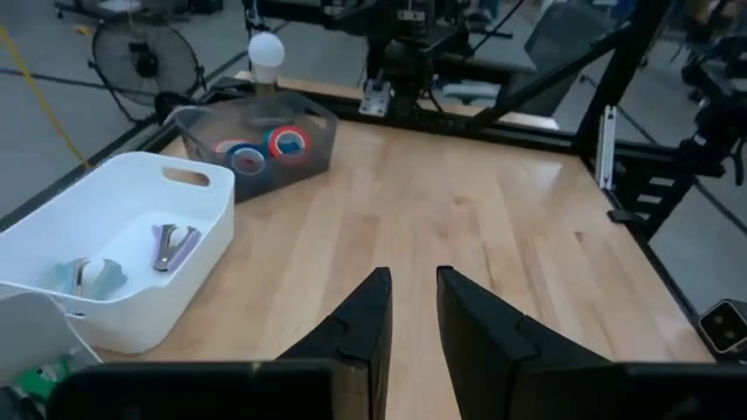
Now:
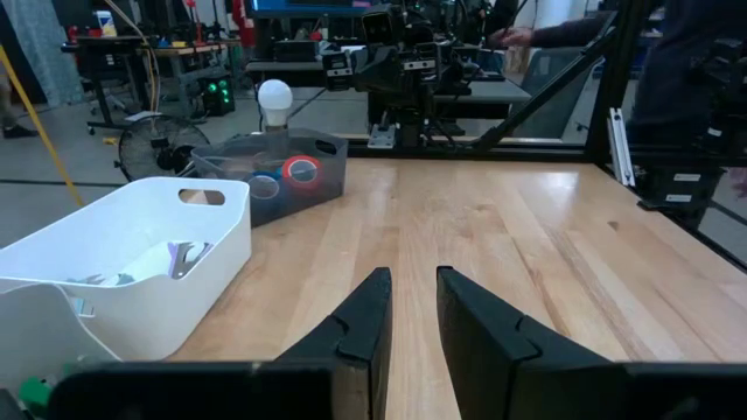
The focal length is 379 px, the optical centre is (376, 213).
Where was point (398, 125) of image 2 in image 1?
[393, 92]
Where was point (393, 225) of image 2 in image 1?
[374, 214]
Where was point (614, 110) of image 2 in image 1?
[610, 108]
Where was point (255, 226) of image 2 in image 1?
[238, 204]
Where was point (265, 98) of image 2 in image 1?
[256, 54]
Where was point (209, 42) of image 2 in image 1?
out of view
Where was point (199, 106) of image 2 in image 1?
[182, 1]
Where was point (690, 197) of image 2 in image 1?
[660, 199]
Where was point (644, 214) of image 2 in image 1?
[610, 226]
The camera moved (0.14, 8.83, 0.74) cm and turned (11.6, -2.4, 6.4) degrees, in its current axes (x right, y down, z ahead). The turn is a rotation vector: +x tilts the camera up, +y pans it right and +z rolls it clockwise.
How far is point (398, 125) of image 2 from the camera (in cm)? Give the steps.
Match in image 1: (393, 92)
Lens distortion: small
Corrected for the turn = (393, 92) rotated by (-11.6, 2.4, -6.4) degrees = (399, 170)
Disparity in y = 170 - 125 = 45 px
Pixels from centre = 170 - 213 = -43 px
Depth = (focal length × move down - pixels from centre × move ahead) / disparity = (379 × 8.83 - (-43) × 0.74) / 45 = (3346.57 - (-31.82)) / 45 = 3378.39 / 45 = 75.1 cm
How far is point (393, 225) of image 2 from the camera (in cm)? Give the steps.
Match in image 1: (374, 214)
Lens distortion: small
Corrected for the turn = (374, 214) rotated by (-11.6, 2.4, -6.4) degrees = (395, 291)
Disparity in y = 291 - 225 = 66 px
Pixels from centre = 291 - 213 = 78 px
Depth = (focal length × move down - pixels from centre × move ahead) / disparity = (379 × 8.83 - 78 × 0.74) / 66 = (3346.57 - 57.72) / 66 = 3288.85 / 66 = 49.8 cm
